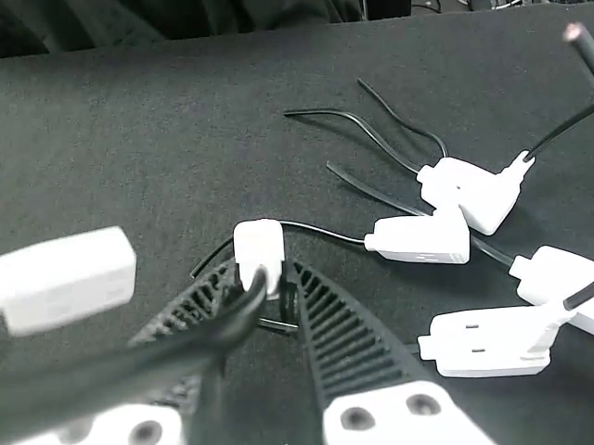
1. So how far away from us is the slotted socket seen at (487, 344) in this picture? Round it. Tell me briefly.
20 cm or so.
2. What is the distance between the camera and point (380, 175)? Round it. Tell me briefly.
29 cm from the camera.
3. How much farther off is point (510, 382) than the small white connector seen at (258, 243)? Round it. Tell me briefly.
Around 7 cm deeper.
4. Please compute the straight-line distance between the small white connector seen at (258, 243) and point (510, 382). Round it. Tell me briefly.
15 cm
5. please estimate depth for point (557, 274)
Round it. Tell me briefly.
About 21 cm.
